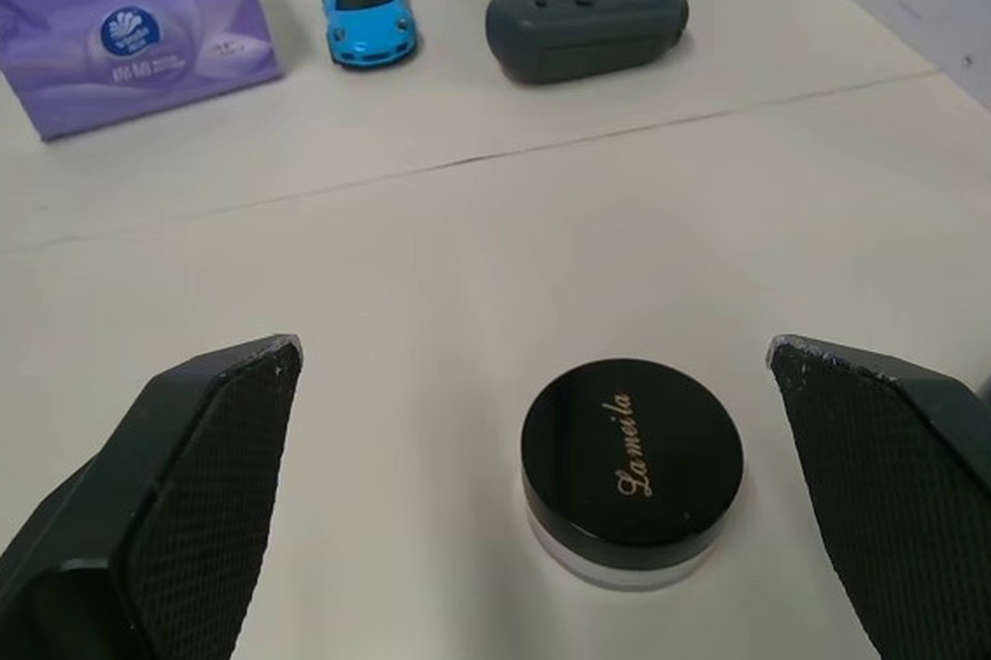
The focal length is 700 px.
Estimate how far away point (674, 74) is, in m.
0.322
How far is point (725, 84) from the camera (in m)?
0.312
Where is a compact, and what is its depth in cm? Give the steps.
Position in the image: (632, 454)
Opposite edges: (632, 359), (632, 589)
Size in the image = 589 - 359 = 230 px
Physical size: about 5.5 cm
Distance = focal length * physical size / size in the image = 700 * 5.5 / 230 = 16.7 cm
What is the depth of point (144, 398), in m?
0.072
